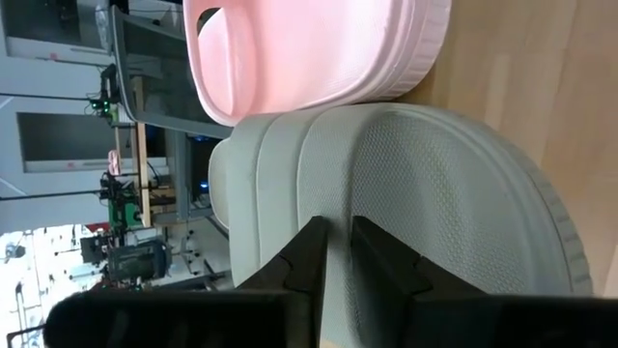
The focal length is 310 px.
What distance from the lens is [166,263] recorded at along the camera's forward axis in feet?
12.039

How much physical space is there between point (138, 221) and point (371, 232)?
338.3 centimetres

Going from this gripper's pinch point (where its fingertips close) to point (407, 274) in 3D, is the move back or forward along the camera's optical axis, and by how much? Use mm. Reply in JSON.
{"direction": "back", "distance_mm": 44}

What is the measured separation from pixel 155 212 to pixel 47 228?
1.497m

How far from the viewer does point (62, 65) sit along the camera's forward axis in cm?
316.6

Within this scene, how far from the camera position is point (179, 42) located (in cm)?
119.7

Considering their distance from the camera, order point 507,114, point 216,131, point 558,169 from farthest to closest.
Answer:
1. point 216,131
2. point 507,114
3. point 558,169

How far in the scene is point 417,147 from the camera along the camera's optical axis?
0.107m

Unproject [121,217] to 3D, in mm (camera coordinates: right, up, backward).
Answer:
(-1818, -378, -2961)

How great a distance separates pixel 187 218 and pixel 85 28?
202.3 centimetres

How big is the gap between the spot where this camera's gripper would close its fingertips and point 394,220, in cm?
1.9

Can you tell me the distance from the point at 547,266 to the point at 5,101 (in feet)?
14.079

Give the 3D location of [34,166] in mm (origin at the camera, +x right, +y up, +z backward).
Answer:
(-2867, 110, -3196)

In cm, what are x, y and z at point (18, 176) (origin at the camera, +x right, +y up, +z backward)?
(-298.6, 1.0, -315.4)

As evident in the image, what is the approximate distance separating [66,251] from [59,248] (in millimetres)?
72

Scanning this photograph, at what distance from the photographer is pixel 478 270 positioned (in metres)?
0.096

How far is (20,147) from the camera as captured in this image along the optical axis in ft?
10.231

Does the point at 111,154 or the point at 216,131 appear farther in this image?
the point at 111,154

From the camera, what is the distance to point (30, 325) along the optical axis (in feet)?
10.180

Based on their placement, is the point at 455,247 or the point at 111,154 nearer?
the point at 455,247

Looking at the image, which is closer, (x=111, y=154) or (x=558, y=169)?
(x=558, y=169)

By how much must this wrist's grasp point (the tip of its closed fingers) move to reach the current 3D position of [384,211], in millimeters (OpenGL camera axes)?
(15, 7, 0)

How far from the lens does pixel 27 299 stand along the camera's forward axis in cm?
316.3

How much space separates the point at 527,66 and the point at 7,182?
4.342 m

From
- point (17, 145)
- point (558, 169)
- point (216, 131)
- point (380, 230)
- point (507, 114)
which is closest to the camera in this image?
point (380, 230)

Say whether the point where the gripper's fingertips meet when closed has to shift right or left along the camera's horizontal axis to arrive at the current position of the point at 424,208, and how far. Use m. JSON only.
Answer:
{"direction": "right", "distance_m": 0.028}

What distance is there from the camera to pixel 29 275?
3218 millimetres
